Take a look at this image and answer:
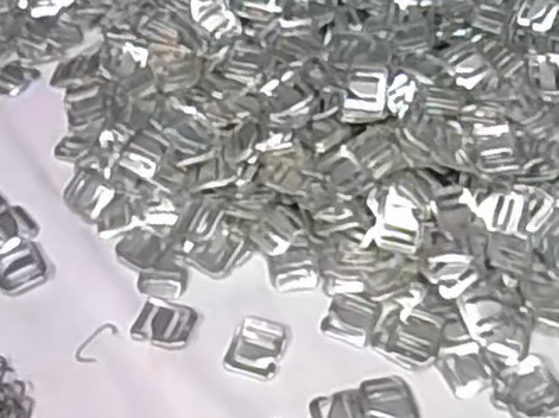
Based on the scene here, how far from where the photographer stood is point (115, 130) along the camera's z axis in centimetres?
60.7

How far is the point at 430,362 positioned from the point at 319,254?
0.097 meters

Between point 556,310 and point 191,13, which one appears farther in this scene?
point 191,13

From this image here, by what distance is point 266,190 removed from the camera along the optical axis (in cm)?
57.0

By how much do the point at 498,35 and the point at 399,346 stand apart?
0.768 feet

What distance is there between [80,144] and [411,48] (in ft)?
0.808

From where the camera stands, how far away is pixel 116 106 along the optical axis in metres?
0.636

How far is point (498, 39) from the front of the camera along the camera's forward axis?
1.940 ft

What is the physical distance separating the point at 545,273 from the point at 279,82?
0.220 m

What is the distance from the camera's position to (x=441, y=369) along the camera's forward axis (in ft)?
1.665

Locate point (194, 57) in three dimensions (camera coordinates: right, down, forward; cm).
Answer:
(-6.4, -11.4, 64.0)

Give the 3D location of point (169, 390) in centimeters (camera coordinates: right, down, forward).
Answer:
(-6.2, 10.3, 50.5)

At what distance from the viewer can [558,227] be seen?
548 millimetres

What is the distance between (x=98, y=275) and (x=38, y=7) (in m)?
0.274

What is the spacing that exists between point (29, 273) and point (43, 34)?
0.231 meters

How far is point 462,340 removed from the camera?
514 mm

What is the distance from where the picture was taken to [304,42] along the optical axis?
24.56 inches

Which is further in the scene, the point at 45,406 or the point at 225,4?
the point at 225,4

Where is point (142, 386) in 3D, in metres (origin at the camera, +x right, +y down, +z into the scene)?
(-0.078, 0.101, 0.508)

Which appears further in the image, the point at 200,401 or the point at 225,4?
the point at 225,4

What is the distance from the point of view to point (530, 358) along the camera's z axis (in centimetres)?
50.4
